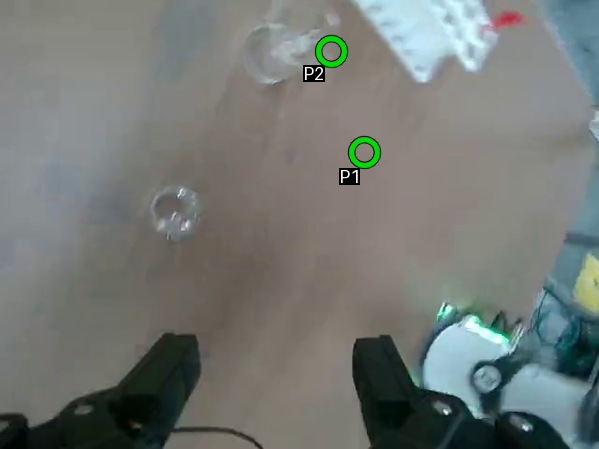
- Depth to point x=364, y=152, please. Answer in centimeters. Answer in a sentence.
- I'd estimate 54.5 centimeters.
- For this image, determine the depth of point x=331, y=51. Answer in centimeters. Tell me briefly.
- 49.6 centimeters.
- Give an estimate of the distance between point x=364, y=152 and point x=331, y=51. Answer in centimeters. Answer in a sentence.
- That's roughly 14.8 centimeters.
